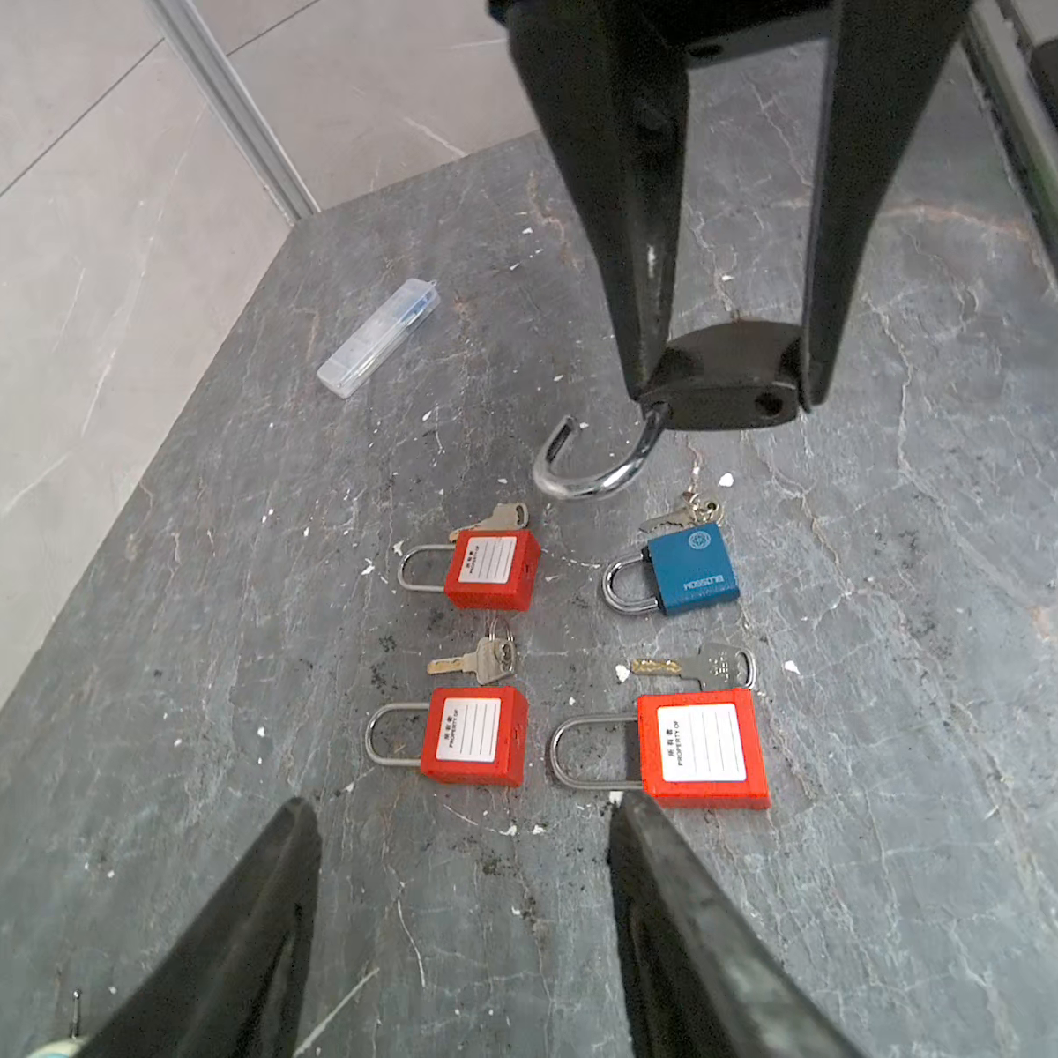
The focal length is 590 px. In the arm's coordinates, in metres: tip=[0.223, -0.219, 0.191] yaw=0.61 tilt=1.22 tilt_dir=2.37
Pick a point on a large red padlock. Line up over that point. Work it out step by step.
Large red padlock: pixel (703, 746)
Where the gripper would land: (687, 957)
Gap right in the image ~ 0.025 m
Gap up in the image ~ 0.060 m
Image right, in the arm's axes = (cos(yaw), sin(yaw)) = (cos(0.61), sin(0.61)) = (0.820, 0.573)
Image up, in the arm's axes = (-sin(yaw), cos(yaw)) = (-0.573, 0.820)
Move = gap right * image right + gap up * image up = 0.025 * (0.820, 0.573) + 0.060 * (-0.573, 0.820) = (-0.014, 0.064) m
New position = tip + move = (0.223, -0.219) + (-0.014, 0.064) = (0.209, -0.155) m
Distance to move = sqrt((-0.014)**2 + 0.064**2) = 0.066 m
Lined up before the move (within 0.02 m)? 0.066 >= 0.02, so no
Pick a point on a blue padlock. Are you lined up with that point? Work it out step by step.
Blue padlock: pixel (689, 567)
Where the gripper would land: (687, 957)
Gap right in the image ~ 0.039 m
Gap up in the image ~ 0.138 m
Image right, in the arm's axes = (cos(yaw), sin(yaw)) = (cos(0.61), sin(0.61)) = (0.820, 0.573)
Image up, in the arm's axes = (-sin(yaw), cos(yaw)) = (-0.573, 0.820)
Move = gap right * image right + gap up * image up = 0.039 * (0.820, 0.573) + 0.138 * (-0.573, 0.820) = (-0.047, 0.136) m
New position = tip + move = (0.223, -0.219) + (-0.047, 0.136) = (0.176, -0.083) m
Distance to move = sqrt((-0.047)**2 + 0.136**2) = 0.144 m
Lined up (within 0.02 m)? 0.144 >= 0.02, so no
